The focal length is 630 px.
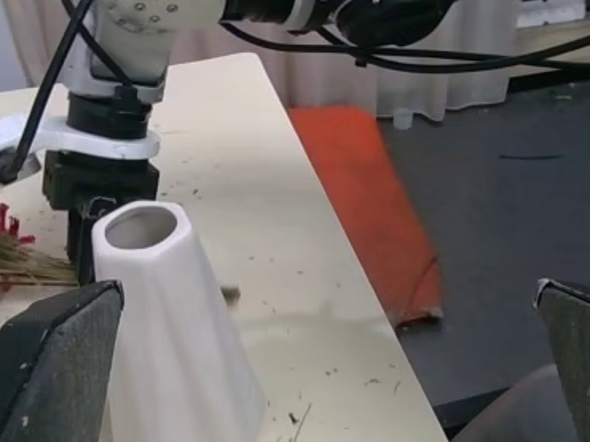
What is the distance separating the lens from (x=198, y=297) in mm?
253

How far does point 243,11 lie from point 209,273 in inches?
6.71

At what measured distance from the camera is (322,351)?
37.8 cm

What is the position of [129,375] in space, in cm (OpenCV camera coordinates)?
(-7.0, 6.6, 26.2)

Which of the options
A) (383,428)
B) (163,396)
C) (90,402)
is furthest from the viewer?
(383,428)

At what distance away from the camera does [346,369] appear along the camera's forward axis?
366 mm

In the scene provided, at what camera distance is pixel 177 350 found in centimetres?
25.5

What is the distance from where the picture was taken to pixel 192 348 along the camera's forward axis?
25.8 centimetres

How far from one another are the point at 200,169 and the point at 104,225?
0.299 m

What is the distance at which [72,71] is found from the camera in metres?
0.359

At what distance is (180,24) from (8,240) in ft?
0.582

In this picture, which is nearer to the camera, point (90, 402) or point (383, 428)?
point (90, 402)

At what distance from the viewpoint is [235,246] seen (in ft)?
1.509

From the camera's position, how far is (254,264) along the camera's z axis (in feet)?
1.454

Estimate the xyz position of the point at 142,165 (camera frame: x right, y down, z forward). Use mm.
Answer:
(-94, -34, 390)

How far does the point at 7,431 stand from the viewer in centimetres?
6.1

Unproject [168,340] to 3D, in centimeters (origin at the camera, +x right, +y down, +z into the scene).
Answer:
(-5.1, 4.9, 25.1)

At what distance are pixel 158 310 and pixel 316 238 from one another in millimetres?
234

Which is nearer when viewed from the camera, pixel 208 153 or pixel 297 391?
pixel 297 391

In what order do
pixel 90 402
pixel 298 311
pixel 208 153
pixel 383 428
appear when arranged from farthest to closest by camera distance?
pixel 208 153 > pixel 298 311 > pixel 383 428 > pixel 90 402

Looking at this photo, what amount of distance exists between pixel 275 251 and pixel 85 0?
21.0 centimetres

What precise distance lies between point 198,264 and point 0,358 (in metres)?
0.179
